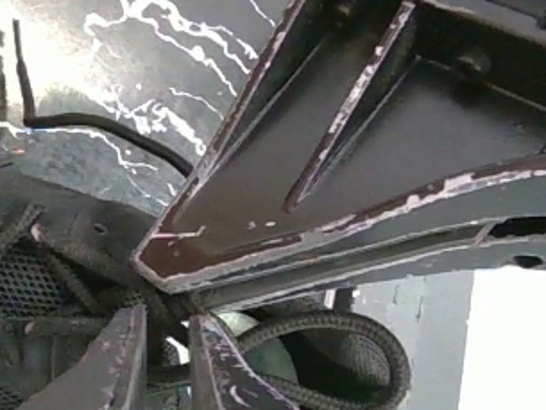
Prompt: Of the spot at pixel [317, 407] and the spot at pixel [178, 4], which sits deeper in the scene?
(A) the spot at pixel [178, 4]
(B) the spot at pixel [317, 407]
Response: (A)

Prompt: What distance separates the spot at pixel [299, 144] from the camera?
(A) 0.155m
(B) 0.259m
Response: (A)

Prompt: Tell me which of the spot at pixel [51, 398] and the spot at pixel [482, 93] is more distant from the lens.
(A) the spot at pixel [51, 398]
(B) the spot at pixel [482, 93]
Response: (B)

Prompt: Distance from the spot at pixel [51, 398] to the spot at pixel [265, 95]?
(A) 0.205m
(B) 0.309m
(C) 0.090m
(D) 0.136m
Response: (C)

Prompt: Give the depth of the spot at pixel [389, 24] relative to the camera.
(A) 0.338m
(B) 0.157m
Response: (B)

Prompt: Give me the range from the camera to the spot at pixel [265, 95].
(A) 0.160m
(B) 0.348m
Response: (A)

